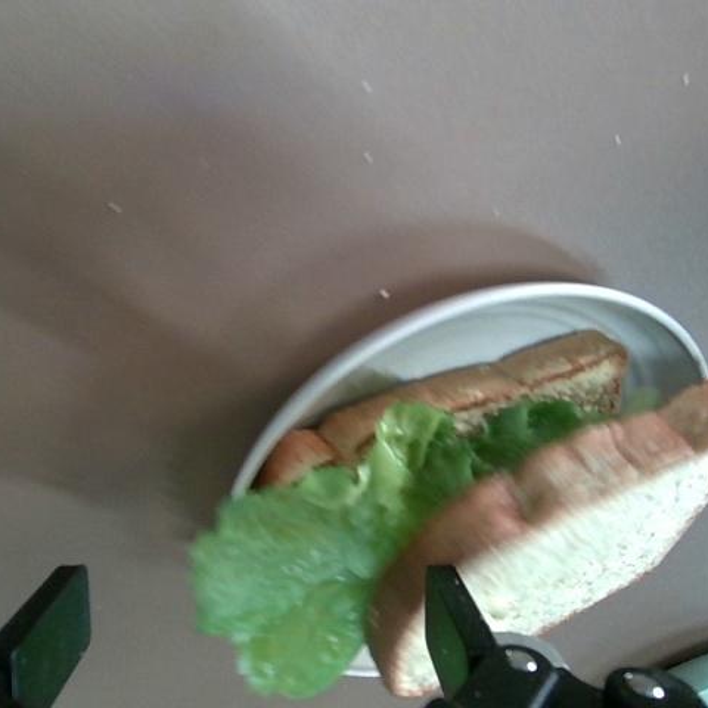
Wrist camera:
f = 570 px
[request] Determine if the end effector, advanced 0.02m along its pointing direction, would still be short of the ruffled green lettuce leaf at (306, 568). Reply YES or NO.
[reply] NO
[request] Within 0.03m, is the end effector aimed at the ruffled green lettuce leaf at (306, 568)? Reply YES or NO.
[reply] YES
